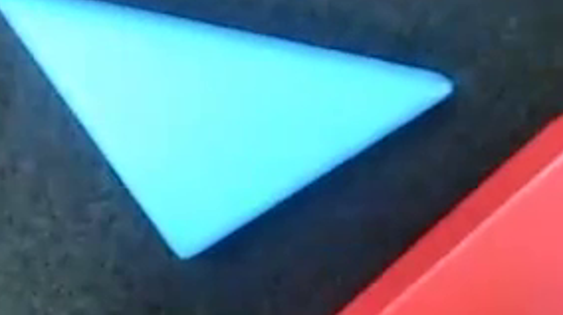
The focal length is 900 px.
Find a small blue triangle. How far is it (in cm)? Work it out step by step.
Pixel: (213, 119)
Edge pixels: (178, 251), (225, 28)
Size in pixels = √((225 − 178)² + (251 − 28)²) = 228 px
Real size ≈ 2.4 cm
Distance from the camera = focal length × real size / size in pixels = 900 × 2.4 / 228 = 9.5 cm
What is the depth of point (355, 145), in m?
0.09
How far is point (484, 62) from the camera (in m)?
0.10
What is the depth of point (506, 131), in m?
0.10
